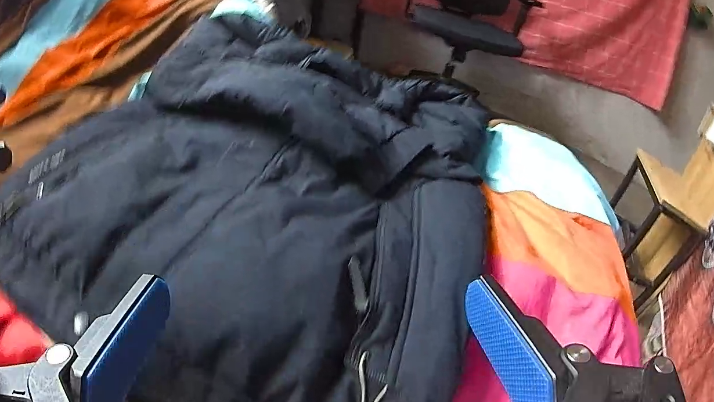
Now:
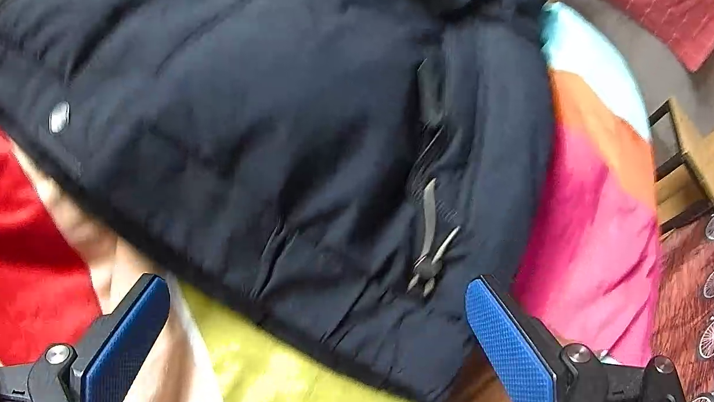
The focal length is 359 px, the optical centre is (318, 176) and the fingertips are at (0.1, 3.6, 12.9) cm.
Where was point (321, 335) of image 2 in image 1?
out of view
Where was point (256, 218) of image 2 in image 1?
[234, 401]
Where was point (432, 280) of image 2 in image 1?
out of view
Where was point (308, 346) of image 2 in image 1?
out of view
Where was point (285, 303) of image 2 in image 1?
out of view
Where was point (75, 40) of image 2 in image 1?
[82, 259]
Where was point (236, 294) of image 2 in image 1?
out of view
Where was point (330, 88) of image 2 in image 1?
[276, 304]
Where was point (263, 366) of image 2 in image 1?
out of view
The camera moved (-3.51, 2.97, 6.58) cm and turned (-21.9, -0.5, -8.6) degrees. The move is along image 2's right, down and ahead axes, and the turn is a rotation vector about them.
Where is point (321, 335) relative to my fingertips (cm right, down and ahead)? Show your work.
Match in image 1: out of view, so can't triangulate
Depth by eye ~ 14.1 cm
Right of the camera ~ 0.1 cm
Down from the camera ~ 6.7 cm
From the fingertips = (right, down, depth) - fingertips = (0.1, 6.7, 14.1) - (0.1, 3.6, 12.9) = (0.0, 3.1, 1.2) cm
Between the fingers? no
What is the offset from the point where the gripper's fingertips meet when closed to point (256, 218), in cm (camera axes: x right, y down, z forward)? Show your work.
Match in image 1: (234, 401)
Lens distortion: too large to triangulate
Depth by eye ~ 13.8 cm
Right of the camera = (x - centre x) * depth / focal length = (256 - 318) * 13.8 / 359 = -2.4 cm
Down from the camera = (y - centre y) * depth / focal length = (218 - 176) * 13.8 / 359 = 1.6 cm
From the fingertips = (right, down, depth) - fingertips = (-2.4, 1.6, 13.8) - (0.1, 3.6, 12.9) = (-2.5, -2.0, 0.9) cm
Between the fingers? maybe
